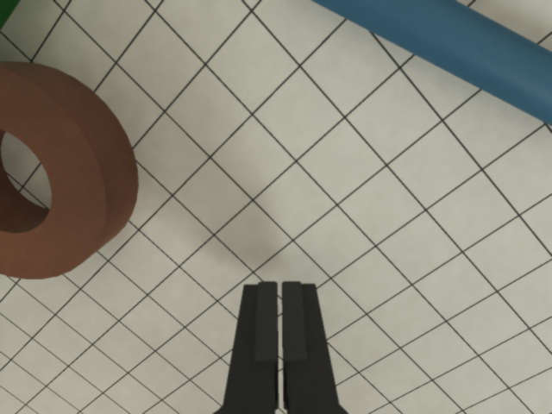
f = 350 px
3D dist the marker located at (461, 47) to the spot at pixel (166, 152): 3.3 inches
range the spot at pixel (65, 188) to the spot at pixel (533, 6): 5.1 inches
camera depth of the spot at pixel (519, 254): 4.3 inches
the marker located at (461, 47) distance from lens: 3.1 inches
